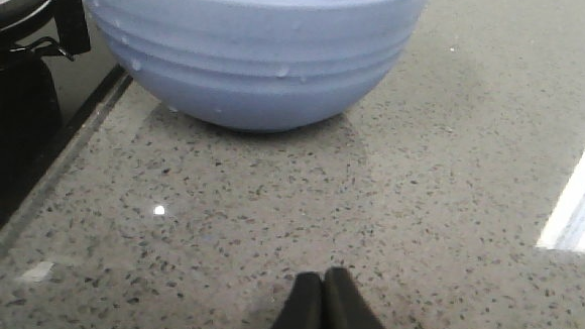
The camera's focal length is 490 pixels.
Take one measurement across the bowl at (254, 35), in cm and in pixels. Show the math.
Actual span ≈ 11.2 cm
Opposite edges: (105, 35), (408, 35)
Apparent span = 408 - 105 = 303 px
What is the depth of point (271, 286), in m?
0.16
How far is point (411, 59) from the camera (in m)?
0.31
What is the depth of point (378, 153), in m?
0.22
